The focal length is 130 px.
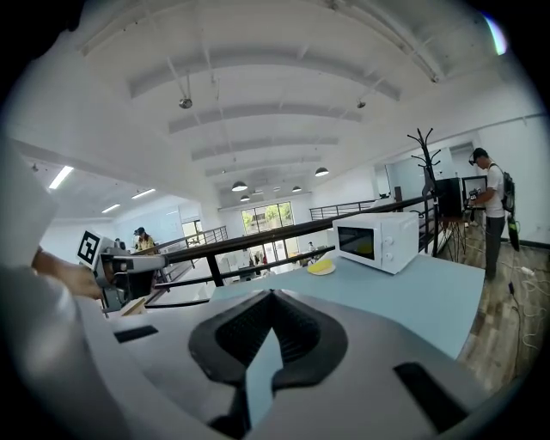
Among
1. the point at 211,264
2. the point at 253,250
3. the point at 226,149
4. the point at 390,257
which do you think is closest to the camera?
the point at 390,257

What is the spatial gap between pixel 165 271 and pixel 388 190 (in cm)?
716.2

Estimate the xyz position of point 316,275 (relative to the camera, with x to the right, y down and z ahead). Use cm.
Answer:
(22.2, 28.1, 66.0)

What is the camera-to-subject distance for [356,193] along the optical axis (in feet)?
15.385

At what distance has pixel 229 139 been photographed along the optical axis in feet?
11.332

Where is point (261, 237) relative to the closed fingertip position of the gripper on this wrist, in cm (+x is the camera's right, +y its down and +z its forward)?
(-8.1, 3.5, 70.1)

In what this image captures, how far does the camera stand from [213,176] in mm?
5080

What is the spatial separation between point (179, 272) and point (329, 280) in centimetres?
335.9

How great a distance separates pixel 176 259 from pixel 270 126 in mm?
4033

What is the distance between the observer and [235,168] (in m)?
5.101

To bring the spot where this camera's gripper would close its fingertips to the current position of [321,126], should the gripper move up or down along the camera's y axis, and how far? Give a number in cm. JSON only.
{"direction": "up", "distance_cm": 325.1}

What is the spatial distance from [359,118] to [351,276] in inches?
194.56

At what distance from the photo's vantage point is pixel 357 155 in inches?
158.31

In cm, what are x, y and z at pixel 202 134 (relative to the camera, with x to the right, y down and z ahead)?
(-197.2, -240.6, 282.1)

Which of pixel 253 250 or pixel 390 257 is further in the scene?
pixel 253 250

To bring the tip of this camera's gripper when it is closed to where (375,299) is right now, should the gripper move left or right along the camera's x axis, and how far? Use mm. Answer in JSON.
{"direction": "right", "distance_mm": 371}

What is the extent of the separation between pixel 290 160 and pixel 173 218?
18.309ft

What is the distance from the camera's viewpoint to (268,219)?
22.180ft

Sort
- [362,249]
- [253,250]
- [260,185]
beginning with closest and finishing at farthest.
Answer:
[362,249]
[260,185]
[253,250]

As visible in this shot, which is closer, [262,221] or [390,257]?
[390,257]

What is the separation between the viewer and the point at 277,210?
688.7 cm

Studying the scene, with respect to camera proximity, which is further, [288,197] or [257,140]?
[288,197]

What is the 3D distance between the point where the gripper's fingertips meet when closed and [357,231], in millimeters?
675

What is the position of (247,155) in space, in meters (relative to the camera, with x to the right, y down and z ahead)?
(-1.054, -2.579, 4.555)

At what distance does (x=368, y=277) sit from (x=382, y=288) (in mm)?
107

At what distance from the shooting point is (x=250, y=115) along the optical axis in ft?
8.377

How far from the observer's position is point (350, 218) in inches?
28.28
